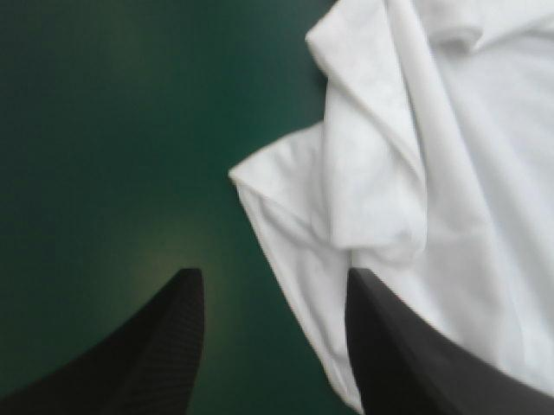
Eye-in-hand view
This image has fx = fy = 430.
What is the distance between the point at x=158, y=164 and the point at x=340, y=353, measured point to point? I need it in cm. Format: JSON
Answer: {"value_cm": 18.3}
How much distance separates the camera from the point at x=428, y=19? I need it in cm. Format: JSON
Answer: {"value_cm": 28.7}
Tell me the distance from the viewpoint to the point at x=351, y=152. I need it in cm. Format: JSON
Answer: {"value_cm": 27.5}
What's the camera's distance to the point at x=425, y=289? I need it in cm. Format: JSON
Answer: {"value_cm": 26.5}
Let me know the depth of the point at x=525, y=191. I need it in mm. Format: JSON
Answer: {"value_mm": 274}
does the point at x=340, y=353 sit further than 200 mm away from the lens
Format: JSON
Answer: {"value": true}
